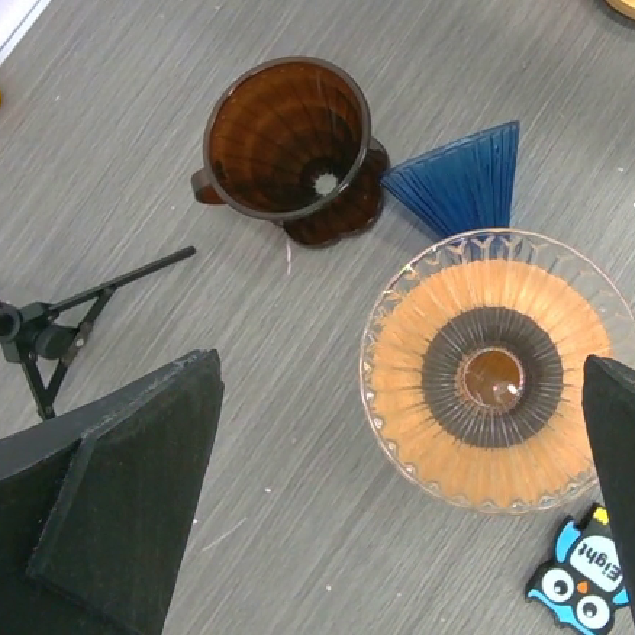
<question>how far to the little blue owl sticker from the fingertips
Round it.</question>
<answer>27 centimeters</answer>
